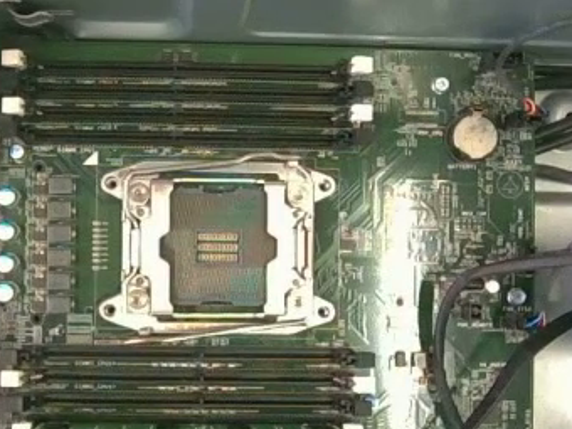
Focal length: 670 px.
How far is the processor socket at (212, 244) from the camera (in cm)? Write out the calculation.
Actual size ≈ 8.3 cm
Opposite edges: (123, 244), (312, 244)
Apparent size = 312 − 123 = 189 px
Depth = focal length × actual size / apparent size = 670 × 8.3 / 189 = 29.4 cm
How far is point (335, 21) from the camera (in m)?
0.28
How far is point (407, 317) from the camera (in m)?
0.30
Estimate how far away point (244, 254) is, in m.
0.29
